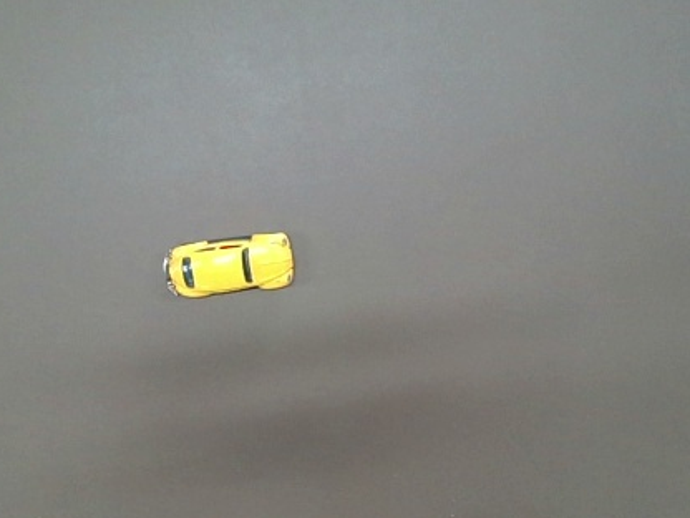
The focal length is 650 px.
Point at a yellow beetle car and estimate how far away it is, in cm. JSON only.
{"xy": [213, 268], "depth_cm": 53.5}
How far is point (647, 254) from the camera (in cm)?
56.2
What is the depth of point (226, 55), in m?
0.53
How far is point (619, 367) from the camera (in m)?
0.58
